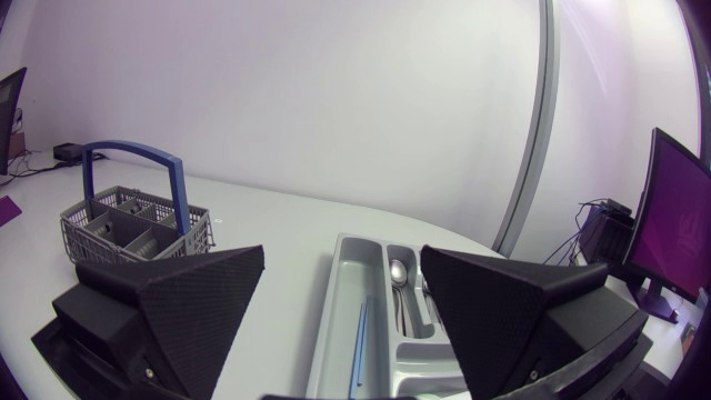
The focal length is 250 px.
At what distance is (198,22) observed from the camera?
24.51 inches

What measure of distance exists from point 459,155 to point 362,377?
29.71 inches

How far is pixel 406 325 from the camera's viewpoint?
326 mm

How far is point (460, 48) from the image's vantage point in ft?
2.271

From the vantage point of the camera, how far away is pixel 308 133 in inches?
30.23

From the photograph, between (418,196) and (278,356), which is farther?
(418,196)

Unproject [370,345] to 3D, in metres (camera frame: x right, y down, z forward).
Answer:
(0.033, 0.204, 0.281)

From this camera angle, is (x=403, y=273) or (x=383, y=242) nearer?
(x=403, y=273)

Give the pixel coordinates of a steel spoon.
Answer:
(397,270)

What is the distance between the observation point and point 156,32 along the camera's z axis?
1.997ft

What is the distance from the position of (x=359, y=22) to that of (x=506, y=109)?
593 mm

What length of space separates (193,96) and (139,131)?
0.300 meters

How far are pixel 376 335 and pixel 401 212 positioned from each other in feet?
1.954

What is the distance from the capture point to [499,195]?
848 millimetres

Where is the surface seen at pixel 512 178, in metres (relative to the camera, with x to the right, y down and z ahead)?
(0.652, -0.035, 0.829)

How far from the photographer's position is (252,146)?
2.524 ft

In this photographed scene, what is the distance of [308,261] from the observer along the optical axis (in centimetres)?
46.6

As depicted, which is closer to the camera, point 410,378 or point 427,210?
point 410,378
